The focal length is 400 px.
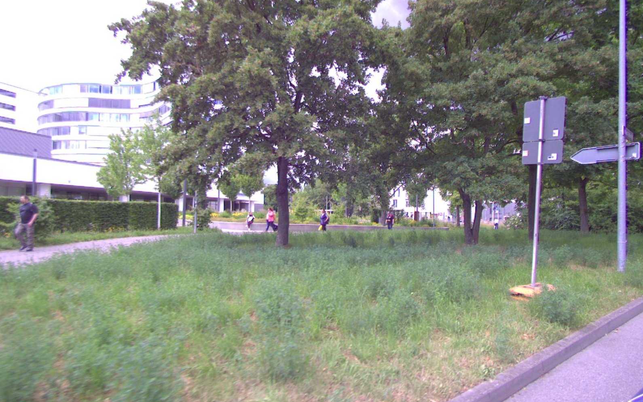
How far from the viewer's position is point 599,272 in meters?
8.01

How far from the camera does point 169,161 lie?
34.0 feet

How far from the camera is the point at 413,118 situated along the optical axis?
1313cm

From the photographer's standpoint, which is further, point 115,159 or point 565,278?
point 115,159

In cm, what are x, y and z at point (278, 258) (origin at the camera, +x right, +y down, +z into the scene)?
(-84, 106, 774)

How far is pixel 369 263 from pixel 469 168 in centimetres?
431

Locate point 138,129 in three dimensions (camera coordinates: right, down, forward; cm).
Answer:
(-1228, -462, 2695)

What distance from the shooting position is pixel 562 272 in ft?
26.0

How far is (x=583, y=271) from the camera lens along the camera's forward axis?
8076mm

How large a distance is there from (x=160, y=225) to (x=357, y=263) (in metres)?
18.4

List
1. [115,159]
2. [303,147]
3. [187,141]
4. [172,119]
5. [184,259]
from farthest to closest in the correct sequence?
[115,159]
[172,119]
[187,141]
[303,147]
[184,259]

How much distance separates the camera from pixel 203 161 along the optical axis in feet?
31.3

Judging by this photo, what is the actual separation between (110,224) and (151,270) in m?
15.7

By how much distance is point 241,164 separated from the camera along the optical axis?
27.5ft

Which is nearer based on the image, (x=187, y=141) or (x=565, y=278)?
(x=565, y=278)

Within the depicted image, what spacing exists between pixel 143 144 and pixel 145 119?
1713 mm

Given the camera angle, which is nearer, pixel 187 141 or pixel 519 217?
pixel 187 141

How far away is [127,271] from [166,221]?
1782 cm

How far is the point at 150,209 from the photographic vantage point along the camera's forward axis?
74.6ft

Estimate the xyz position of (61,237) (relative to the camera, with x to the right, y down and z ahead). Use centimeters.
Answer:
(-969, 131, 1488)

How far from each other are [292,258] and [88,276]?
3800mm

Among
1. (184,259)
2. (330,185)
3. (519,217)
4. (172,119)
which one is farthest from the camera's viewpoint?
(519,217)

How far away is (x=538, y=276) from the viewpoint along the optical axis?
24.2 ft
